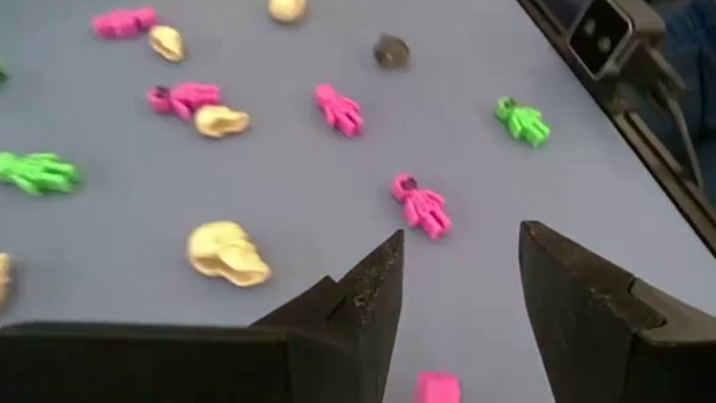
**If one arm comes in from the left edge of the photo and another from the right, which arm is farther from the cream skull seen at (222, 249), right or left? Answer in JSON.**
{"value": "right"}

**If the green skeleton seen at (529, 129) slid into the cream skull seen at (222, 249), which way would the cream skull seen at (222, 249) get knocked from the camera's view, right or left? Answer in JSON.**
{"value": "left"}

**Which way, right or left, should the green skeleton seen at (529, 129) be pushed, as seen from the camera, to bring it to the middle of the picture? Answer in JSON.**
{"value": "left"}

